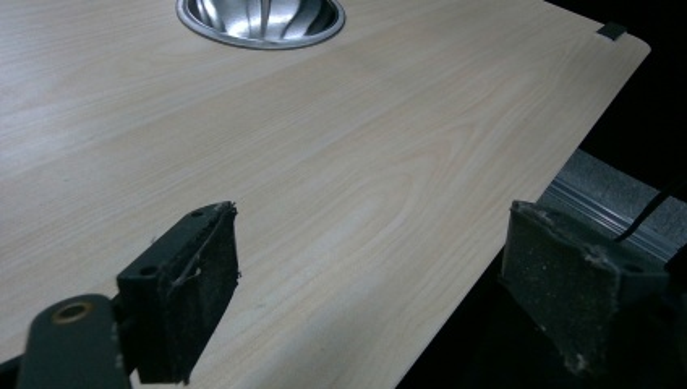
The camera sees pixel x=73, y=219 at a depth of 16 centimeters.
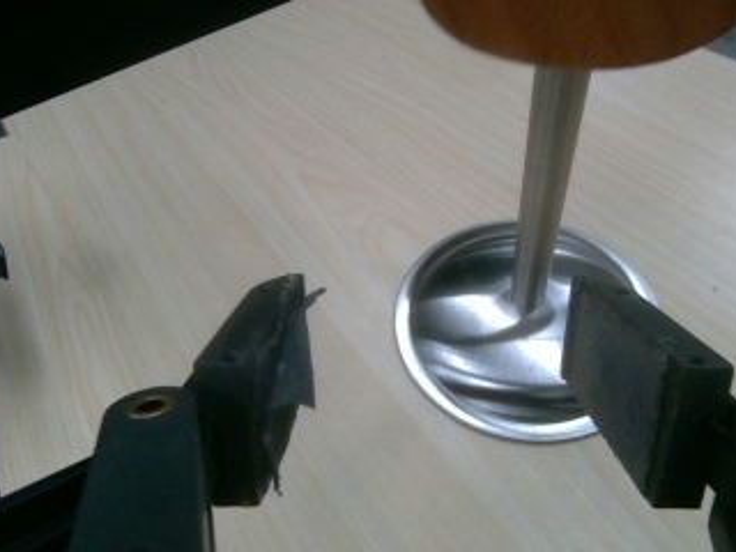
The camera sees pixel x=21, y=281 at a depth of 36 centimeters.
